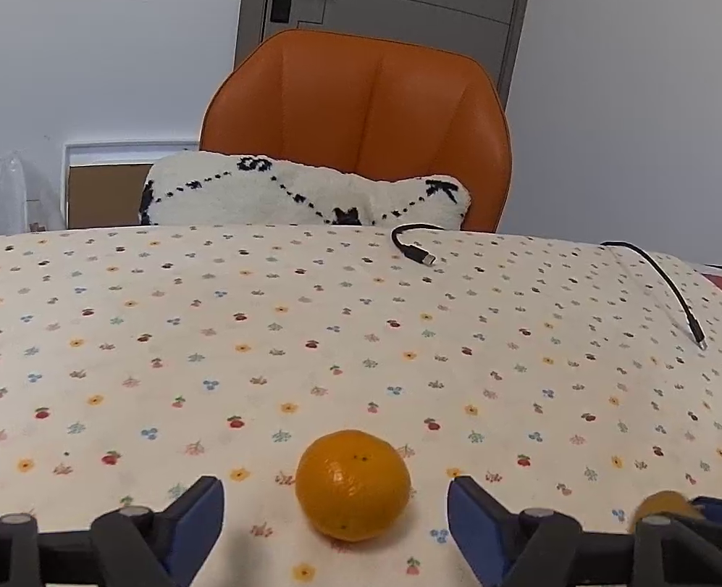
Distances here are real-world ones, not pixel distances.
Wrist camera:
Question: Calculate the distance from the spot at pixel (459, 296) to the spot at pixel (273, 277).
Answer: ~124 millimeters

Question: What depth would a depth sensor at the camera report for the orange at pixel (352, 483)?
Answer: ~165 millimeters

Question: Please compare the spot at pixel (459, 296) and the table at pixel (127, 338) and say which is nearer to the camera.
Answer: the table at pixel (127, 338)

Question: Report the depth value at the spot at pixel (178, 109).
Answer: ~1441 millimeters

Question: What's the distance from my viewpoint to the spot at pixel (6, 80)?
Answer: ~1213 millimeters

